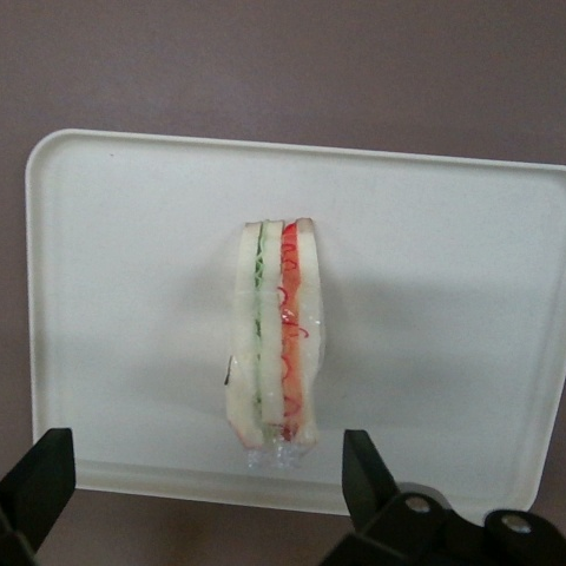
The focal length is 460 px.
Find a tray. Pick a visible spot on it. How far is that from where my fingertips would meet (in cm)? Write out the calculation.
Where the fingertips would meet: at (212, 435), depth ≈ 16.3 cm
Tray: at (456, 260), depth ≈ 31.1 cm
Forward = object depth - fingertip depth = 31.1 - 16.3 = 14.8 cm
Right of the fingertips ≈ 15.6 cm
Down from the fingertips ≈ -7.2 cm
Straight-line distance = sqrt(forward^2 + right^2 + down^2) = sqrt(14.8^2 + 15.6^2 + (-7.2)^2) = 22.7 cm
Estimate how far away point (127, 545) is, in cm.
37.5
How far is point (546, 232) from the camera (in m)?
0.304
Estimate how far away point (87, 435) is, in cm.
35.5
